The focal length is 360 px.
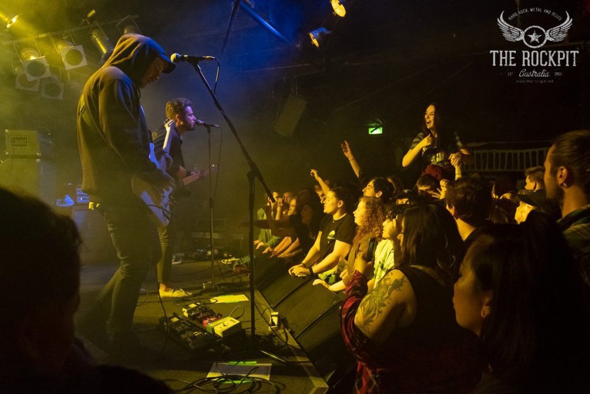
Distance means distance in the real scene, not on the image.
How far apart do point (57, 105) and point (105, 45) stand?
9.96 feet

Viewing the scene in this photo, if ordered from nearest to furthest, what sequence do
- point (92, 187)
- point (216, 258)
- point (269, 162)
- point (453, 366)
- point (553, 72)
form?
point (453, 366) < point (92, 187) < point (553, 72) < point (216, 258) < point (269, 162)

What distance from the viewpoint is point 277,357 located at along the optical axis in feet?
8.43

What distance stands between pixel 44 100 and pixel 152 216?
671cm

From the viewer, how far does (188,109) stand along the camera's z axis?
13.6ft

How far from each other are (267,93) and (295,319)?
5903 mm

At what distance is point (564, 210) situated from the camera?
163cm

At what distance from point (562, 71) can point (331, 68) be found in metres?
3.42

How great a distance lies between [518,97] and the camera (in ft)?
20.7

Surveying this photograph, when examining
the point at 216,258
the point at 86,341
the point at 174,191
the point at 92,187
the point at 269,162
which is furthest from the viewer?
the point at 269,162

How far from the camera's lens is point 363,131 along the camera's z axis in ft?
25.3

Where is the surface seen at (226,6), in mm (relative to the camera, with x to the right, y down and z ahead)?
(-1006, -2778, 5242)

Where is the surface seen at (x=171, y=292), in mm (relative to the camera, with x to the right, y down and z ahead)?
(-1367, 1056, 3986)

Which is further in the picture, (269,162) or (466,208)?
(269,162)

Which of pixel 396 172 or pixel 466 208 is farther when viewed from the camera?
pixel 396 172

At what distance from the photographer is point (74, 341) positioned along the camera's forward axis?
0.66 meters

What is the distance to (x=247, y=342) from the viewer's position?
282 cm

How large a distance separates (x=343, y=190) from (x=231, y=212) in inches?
200

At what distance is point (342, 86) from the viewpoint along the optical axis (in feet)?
23.7

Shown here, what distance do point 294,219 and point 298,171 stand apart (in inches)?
129

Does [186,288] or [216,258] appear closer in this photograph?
[186,288]

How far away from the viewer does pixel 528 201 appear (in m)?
2.14

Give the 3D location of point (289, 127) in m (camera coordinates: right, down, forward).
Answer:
(-0.11, -1.37, 7.03)
